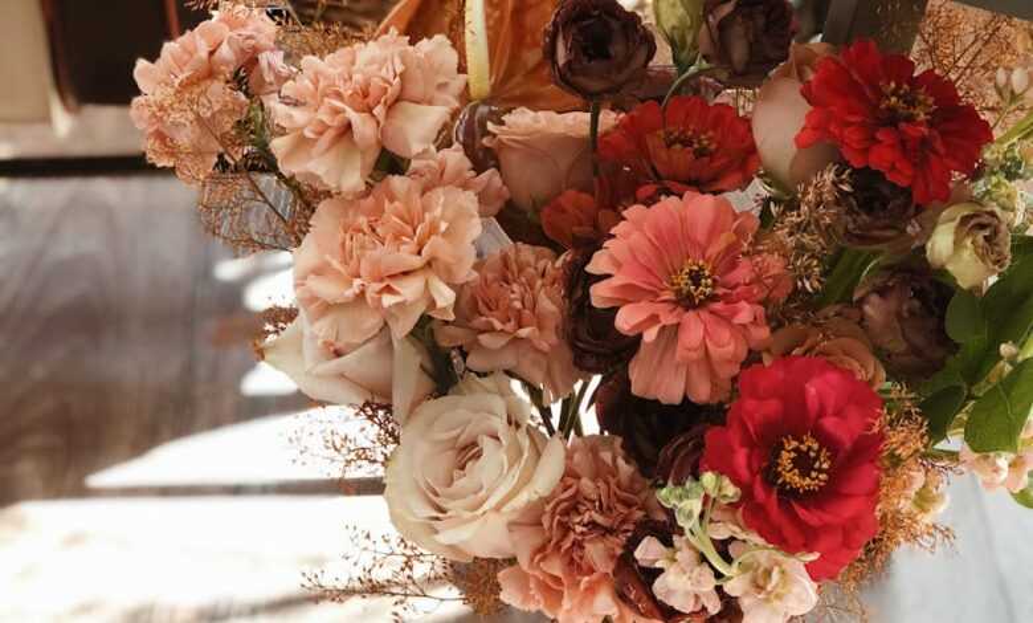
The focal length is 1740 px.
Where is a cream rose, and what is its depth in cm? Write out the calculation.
Location: (470, 471)
Edges: (420, 545), (519, 398)
Span in pixels = √((519 - 420)² + (545 - 398)²) = 177 px
Physical span ≈ 6.9 cm
Depth = focal length · physical span / span in pixels = 1740 · 6.9 / 177 = 67.8 cm
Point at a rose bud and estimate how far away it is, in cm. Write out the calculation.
Location: (789, 121)
Edges: (786, 190), (793, 45)
Span in pixels = √((793 - 786)² + (190 - 45)²) = 145 px
Physical span ≈ 5.6 cm
Depth = focal length · physical span / span in pixels = 1740 · 5.6 / 145 = 67.2 cm
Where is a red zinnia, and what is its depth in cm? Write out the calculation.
Location: (804, 457)
Edges: (778, 359), (833, 577)
Span in pixels = √((833 - 778)² + (577 - 359)²) = 225 px
Physical span ≈ 7.9 cm
Depth = focal length · physical span / span in pixels = 1740 · 7.9 / 225 = 61.1 cm
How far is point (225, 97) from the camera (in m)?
0.722
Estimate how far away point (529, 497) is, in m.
0.658
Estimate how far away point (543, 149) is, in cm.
70.8
